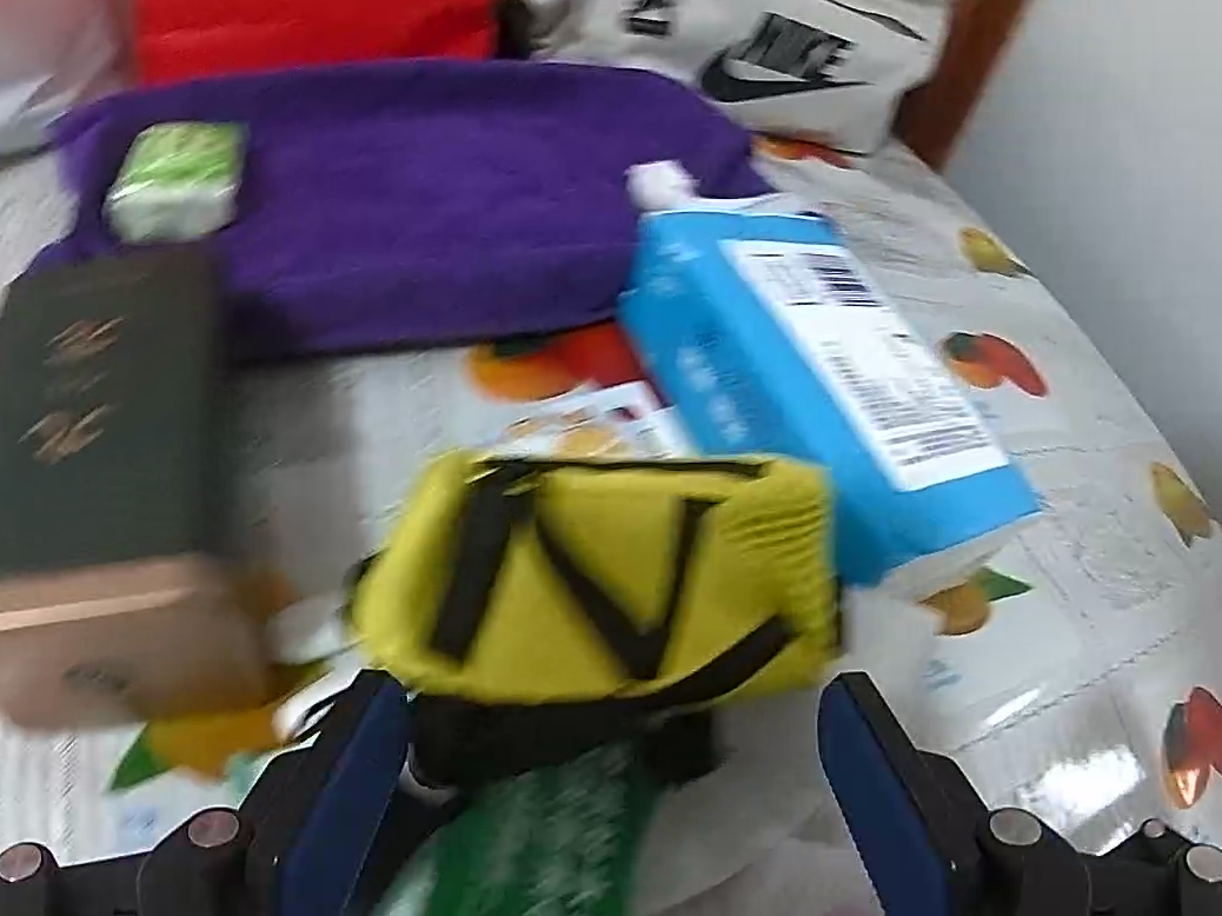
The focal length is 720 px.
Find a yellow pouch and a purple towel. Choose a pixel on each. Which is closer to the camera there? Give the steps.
Yellow pouch: at (668, 584), depth ≈ 15.0 cm
Purple towel: at (412, 201), depth ≈ 31.5 cm
Comparison: 15.0 < 31.5
Answer: yellow pouch
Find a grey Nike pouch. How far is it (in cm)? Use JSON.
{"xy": [804, 37], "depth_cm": 42.2}
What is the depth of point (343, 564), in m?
0.20
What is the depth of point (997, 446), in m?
0.23
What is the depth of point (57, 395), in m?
0.14
